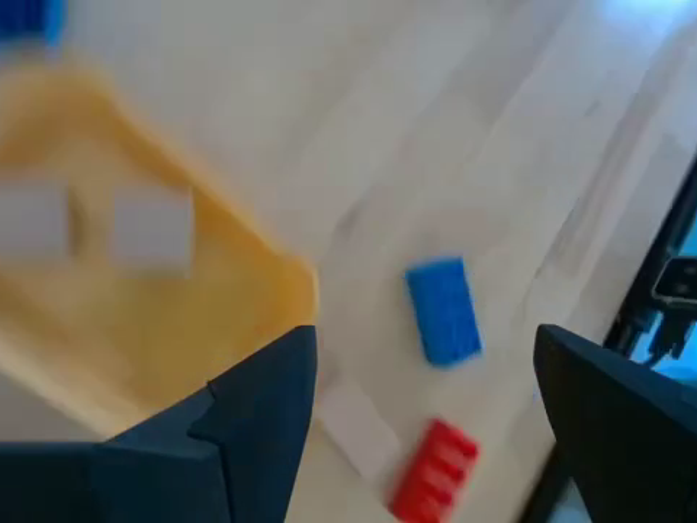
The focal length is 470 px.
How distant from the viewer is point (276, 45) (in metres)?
0.267

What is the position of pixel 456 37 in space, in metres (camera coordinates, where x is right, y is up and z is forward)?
(0.074, 0.153, 0.315)

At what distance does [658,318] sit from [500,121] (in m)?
0.220

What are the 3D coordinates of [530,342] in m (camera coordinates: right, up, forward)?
(0.037, -0.017, 0.094)

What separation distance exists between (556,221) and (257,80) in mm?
244

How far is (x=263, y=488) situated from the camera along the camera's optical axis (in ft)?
0.233

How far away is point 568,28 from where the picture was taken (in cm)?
35.7

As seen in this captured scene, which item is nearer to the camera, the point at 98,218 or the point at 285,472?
the point at 285,472

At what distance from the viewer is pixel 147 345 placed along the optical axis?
0.229 metres

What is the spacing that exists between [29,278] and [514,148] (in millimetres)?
305

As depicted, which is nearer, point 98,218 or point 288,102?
point 98,218

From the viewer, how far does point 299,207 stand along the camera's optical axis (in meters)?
0.275

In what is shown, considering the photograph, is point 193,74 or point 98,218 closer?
point 98,218

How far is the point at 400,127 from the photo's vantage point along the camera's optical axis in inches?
11.80

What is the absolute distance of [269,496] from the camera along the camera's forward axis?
7.4 cm

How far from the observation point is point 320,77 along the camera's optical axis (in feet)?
0.910

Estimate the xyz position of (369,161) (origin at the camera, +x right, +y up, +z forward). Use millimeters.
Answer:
(13, 62, 292)

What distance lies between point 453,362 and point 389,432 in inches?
2.45

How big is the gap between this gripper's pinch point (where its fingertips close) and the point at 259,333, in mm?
156

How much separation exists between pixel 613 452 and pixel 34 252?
22.5 centimetres

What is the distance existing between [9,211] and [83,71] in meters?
0.078

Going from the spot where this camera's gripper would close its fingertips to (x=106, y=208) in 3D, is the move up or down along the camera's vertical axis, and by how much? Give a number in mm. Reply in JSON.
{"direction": "up", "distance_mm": 45}

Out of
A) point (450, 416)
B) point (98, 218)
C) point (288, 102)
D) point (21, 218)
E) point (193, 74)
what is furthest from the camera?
point (450, 416)

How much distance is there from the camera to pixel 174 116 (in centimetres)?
24.6

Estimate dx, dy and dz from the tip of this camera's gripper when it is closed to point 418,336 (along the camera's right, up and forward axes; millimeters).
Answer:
(31, -30, 202)

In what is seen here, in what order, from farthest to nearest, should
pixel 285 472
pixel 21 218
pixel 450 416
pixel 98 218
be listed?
1. pixel 450 416
2. pixel 98 218
3. pixel 21 218
4. pixel 285 472

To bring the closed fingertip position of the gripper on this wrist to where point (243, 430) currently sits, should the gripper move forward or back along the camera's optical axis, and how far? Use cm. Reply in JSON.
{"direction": "back", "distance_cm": 4.6}
